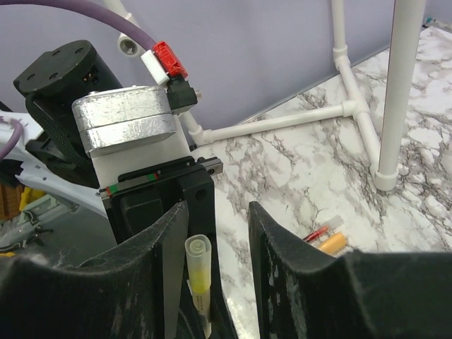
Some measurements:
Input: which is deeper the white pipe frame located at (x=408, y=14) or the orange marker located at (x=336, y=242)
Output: the orange marker
